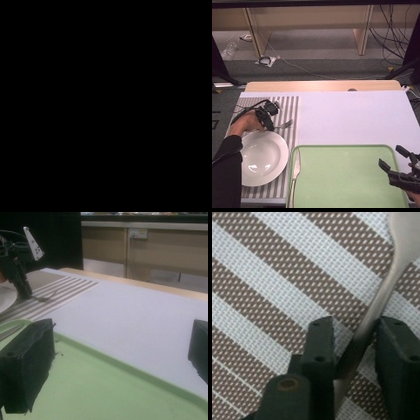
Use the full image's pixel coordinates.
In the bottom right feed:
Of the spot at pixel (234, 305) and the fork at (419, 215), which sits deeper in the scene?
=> spot at pixel (234, 305)
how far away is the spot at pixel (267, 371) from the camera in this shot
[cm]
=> 11.9
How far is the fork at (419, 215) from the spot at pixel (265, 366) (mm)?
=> 82
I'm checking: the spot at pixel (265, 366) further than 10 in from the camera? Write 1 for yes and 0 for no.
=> 0
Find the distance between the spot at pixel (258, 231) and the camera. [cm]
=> 10.9
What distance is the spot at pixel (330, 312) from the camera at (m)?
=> 0.110
